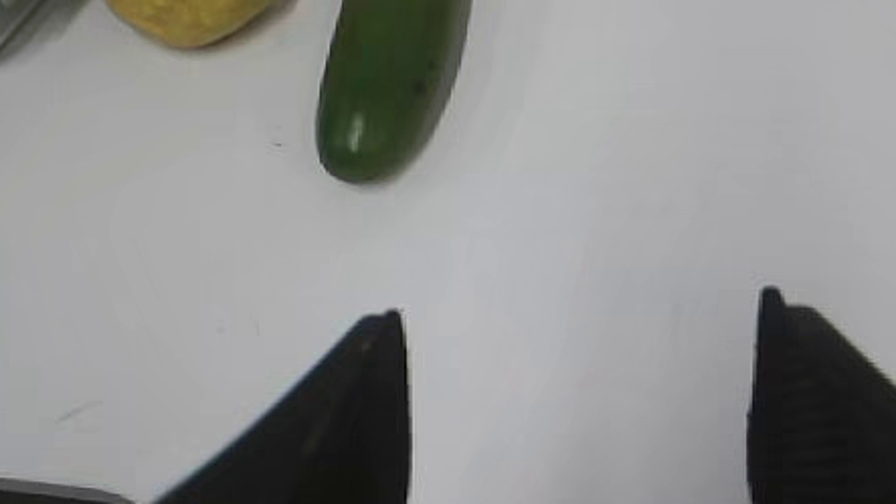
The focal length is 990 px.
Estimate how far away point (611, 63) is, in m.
0.437
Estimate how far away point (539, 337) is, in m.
0.365
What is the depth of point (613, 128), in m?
0.418
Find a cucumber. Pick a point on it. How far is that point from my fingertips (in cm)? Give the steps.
Where the fingertips would meet: pixel (583, 377), depth: about 12.1 cm
Cucumber: pixel (401, 23), depth: about 39.8 cm
Forward = object depth - fingertip depth = 39.8 - 12.1 = 27.7 cm
Right of the fingertips: about -7.6 cm
Down from the fingertips: about -8.4 cm
Straight-line distance = sqrt(forward^2 + right^2 + down^2) = sqrt(27.7^2 + (-7.6)^2 + (-8.4)^2) = 29.9 cm
